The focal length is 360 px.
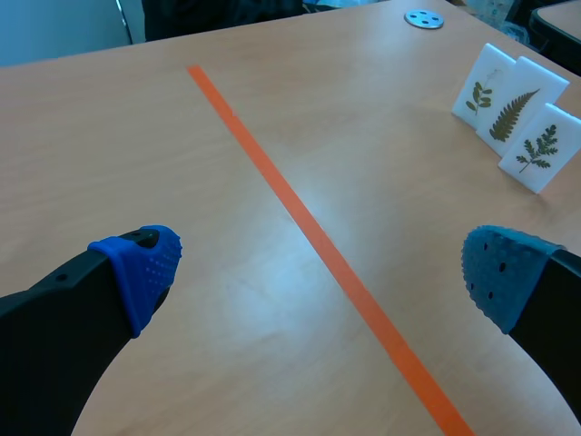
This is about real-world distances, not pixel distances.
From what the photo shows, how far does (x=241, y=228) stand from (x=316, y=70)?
0.284m

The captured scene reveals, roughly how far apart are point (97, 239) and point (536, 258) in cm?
34.6

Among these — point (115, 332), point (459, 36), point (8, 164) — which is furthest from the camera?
point (459, 36)

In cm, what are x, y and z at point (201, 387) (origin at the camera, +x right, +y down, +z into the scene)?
(-7.0, 12.2, 26.7)

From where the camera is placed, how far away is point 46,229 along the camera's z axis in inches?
13.10

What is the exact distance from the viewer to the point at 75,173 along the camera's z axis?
37.3cm

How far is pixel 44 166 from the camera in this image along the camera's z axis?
37.5 cm

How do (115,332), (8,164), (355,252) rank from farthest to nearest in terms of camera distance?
(8,164) > (355,252) > (115,332)

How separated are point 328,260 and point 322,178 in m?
0.101

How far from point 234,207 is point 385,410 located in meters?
0.225

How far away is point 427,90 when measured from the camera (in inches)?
19.49

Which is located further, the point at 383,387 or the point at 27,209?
the point at 27,209

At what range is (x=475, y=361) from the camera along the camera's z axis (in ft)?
0.959

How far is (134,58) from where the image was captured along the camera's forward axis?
49.4 cm

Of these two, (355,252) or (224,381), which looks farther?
(355,252)

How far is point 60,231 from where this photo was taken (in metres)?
0.333

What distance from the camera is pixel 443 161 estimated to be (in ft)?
1.378

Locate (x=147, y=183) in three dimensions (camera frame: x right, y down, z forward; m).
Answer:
(-0.152, -0.043, 0.372)

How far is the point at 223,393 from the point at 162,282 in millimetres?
198

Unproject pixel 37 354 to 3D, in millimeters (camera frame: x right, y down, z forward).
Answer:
(-47, 24, 64)

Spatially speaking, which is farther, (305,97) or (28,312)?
(305,97)

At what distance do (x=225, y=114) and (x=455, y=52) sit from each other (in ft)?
1.253

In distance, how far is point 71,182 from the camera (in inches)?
14.41
